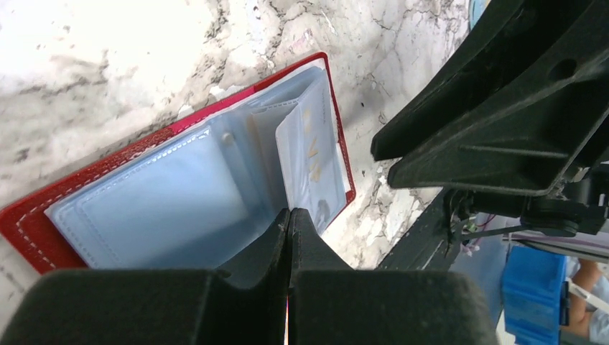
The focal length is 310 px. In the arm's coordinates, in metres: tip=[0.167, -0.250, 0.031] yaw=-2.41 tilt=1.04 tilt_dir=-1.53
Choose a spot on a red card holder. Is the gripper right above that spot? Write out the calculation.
Red card holder: at (28, 230)
Spot straight below the gripper: (260, 207)
Error right in the picture: about -0.092 m
Error up in the picture: about 0.010 m (measured in the arm's xy plane; from this camera angle, the point appears below the landing spot)
Picture right, in the arm's axes = (cos(yaw), sin(yaw)) = (cos(-2.41), sin(-2.41)) = (-0.744, -0.668)
Picture up, in the arm's axes = (-sin(yaw), cos(yaw)) = (0.668, -0.744)
Move = error right * picture right + error up * picture up = -0.092 * (-0.744, -0.668) + 0.010 * (0.668, -0.744) = (0.075, 0.054) m
Goal = tip + move = (0.167, -0.250) + (0.075, 0.054) = (0.242, -0.196) m
Length of the move = sqrt(0.075^2 + 0.054^2) = 0.092 m
Lined up (within 0.02 m)? 0.092 >= 0.02, so no
